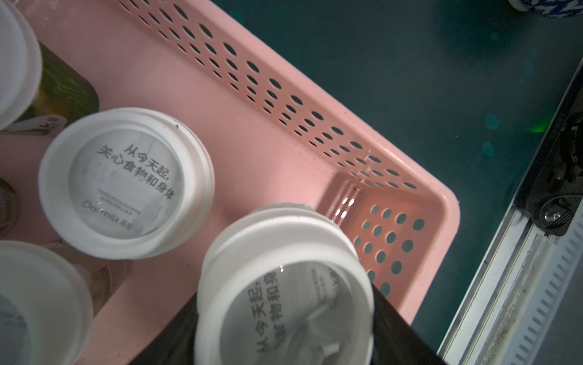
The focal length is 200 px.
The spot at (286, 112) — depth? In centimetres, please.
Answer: Estimated at 14 centimetres.
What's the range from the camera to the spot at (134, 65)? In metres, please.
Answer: It's 0.16 metres away.
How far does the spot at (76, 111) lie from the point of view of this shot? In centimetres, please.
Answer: Roughly 13 centimetres from the viewpoint.
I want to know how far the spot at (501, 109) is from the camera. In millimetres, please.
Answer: The camera is 221 millimetres from the spot at (501, 109).
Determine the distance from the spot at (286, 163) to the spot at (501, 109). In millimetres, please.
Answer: 244 millimetres
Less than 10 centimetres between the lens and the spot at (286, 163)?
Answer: No
